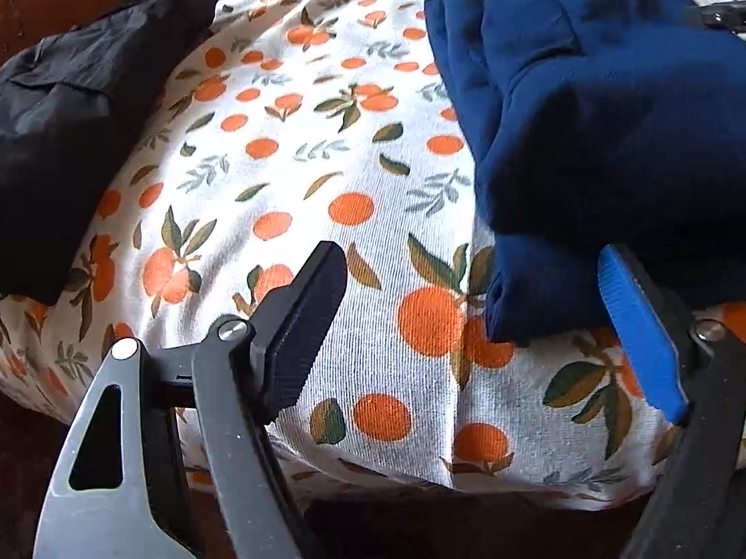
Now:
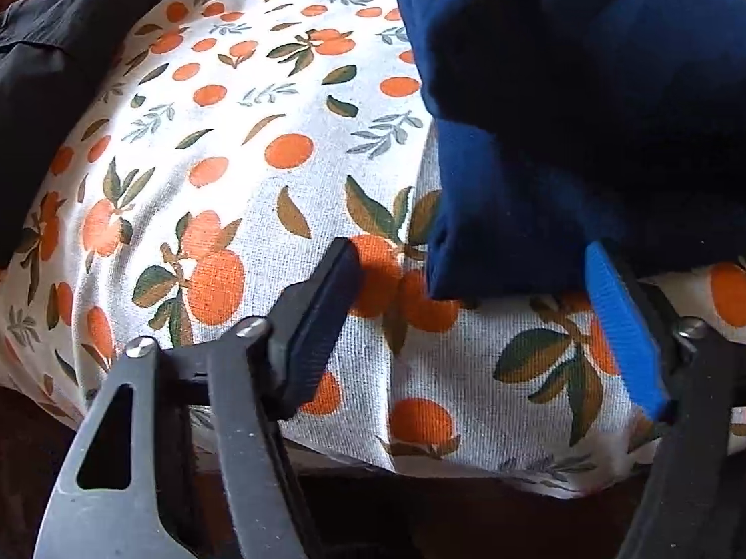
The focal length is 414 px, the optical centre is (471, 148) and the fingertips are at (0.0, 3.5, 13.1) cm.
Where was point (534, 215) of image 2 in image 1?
[574, 267]
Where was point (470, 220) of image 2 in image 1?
[521, 273]
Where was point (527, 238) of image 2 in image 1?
[570, 287]
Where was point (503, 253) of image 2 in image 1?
[552, 302]
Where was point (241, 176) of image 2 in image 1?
[306, 231]
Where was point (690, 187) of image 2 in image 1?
[705, 239]
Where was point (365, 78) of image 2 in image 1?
[412, 136]
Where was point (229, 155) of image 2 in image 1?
[291, 210]
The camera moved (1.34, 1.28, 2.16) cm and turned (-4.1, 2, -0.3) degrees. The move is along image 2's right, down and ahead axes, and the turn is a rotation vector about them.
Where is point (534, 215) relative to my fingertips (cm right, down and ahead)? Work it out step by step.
Match in image 1: (574, 267)
Lens distortion: too large to triangulate
Estimated depth ≈ 12.0 cm
Right of the camera = (x − centre x) × depth ÷ focal length = (534 − 471) × 12.0 ÷ 414 = 1.8 cm
Down from the camera = (y − centre y) × depth ÷ focal length = (215 − 148) × 12.0 ÷ 414 = 1.9 cm
Offset = (right, down, depth) − fingertips = (1.8, 1.9, 12.0) − (0.0, 3.5, 13.1) = (1.8, -1.6, -1.1) cm
Would the fingertips close on that exact spot? maybe
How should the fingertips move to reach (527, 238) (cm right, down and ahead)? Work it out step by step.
Match in image 1: (570, 287)
Lens distortion: too large to triangulate
Estimated depth ≈ 11.8 cm
Right of the camera = (x − centre x) × depth ÷ focal length = (527 − 471) × 11.8 ÷ 414 = 1.6 cm
Down from the camera = (y − centre y) × depth ÷ focal length = (238 − 148) × 11.8 ÷ 414 = 2.6 cm
Offset = (right, down, depth) − fingertips = (1.6, 2.6, 11.8) − (0.0, 3.5, 13.1) = (1.6, -0.9, -1.3) cm
Would the fingertips close on that exact spot? maybe
